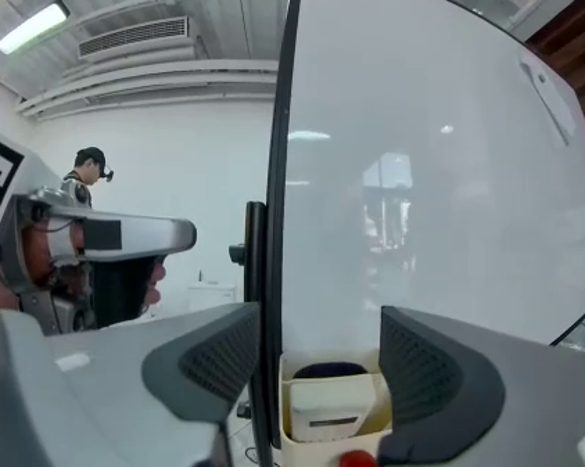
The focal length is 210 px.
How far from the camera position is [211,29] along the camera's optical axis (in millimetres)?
1324

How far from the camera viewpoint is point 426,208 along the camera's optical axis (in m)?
0.242

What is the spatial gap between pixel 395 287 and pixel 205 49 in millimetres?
2498

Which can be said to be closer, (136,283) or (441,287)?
(136,283)

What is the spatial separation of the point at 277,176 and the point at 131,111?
287.1 cm

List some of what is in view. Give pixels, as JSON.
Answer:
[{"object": "white eraser", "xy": [326, 405]}]

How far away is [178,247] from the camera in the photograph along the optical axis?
14.7cm

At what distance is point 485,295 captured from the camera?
0.810 ft

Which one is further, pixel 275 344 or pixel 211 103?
pixel 211 103

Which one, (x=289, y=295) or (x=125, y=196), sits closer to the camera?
(x=289, y=295)

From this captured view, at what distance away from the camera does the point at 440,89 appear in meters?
0.244

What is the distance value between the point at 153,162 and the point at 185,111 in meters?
0.650

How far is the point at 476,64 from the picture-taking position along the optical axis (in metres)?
0.248

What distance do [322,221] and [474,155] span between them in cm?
27.9

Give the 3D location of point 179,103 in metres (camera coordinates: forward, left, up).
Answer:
(1.936, 1.302, 1.396)

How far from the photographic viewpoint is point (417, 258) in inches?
9.49

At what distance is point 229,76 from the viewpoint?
63.06 inches

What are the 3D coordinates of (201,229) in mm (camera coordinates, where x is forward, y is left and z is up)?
(1982, 881, 27)
